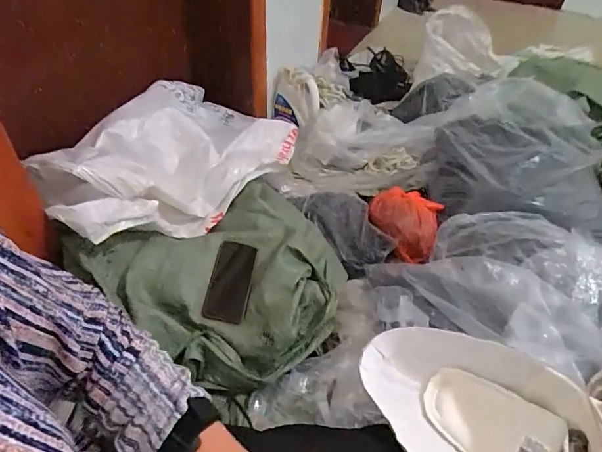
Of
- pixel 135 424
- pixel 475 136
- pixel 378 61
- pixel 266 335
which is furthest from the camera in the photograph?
pixel 378 61

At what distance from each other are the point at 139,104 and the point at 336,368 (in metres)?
0.714

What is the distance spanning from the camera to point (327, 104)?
1479mm

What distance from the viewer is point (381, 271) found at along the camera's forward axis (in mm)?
910

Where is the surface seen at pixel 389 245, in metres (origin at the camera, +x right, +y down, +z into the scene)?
(0.216, 0.047, 1.025)

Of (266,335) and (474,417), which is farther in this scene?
(266,335)

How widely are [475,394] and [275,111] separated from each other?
121.4 cm

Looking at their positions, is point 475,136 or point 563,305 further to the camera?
point 475,136

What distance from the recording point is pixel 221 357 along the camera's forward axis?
2.379 ft

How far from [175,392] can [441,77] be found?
1.529 metres

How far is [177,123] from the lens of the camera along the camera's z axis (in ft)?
3.294

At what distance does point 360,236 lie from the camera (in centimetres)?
103.1

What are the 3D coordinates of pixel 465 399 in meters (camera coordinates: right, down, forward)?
(0.180, 0.189, 0.458)

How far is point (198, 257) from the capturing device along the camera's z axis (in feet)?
2.787

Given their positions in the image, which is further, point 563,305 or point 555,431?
point 563,305

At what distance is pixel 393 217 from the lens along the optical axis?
3.440 ft

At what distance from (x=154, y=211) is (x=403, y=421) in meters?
0.577

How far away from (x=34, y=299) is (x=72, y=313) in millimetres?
44

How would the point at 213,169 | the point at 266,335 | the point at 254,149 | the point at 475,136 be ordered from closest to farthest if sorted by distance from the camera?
1. the point at 266,335
2. the point at 213,169
3. the point at 254,149
4. the point at 475,136

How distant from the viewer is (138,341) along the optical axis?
36.0 centimetres

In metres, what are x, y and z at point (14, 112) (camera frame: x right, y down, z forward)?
(-0.669, -0.265, 0.979)

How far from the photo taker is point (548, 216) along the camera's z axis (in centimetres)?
103.3

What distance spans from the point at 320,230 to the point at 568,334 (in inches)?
22.66
